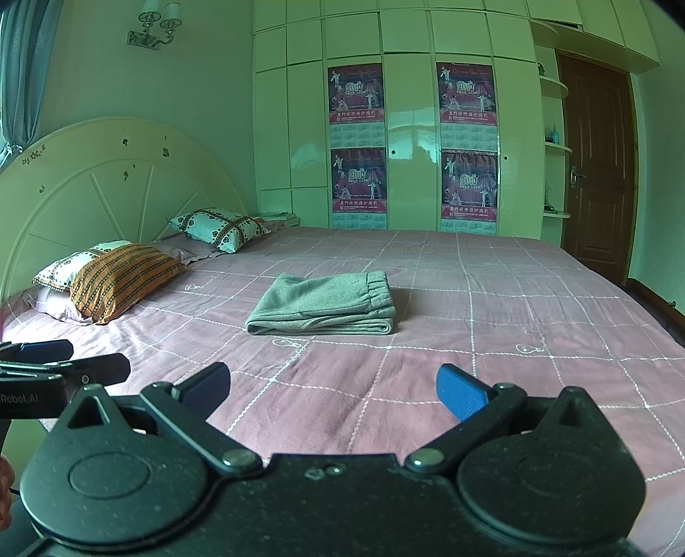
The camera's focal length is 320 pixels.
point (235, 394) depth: 427 millimetres
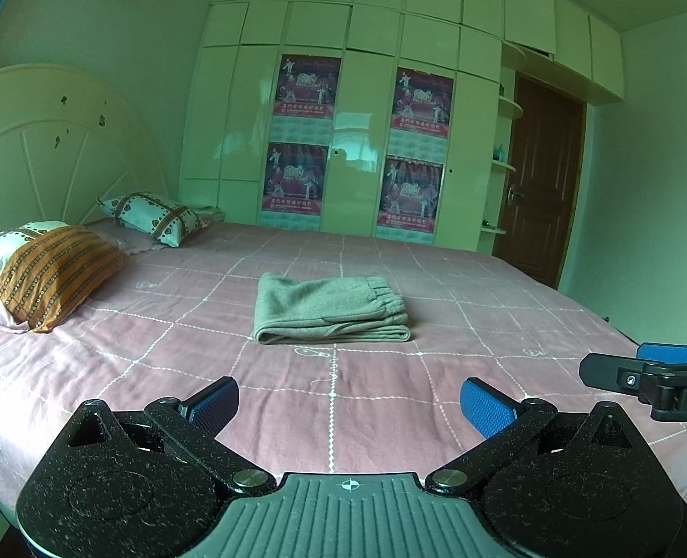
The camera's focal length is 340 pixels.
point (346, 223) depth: 2194 millimetres
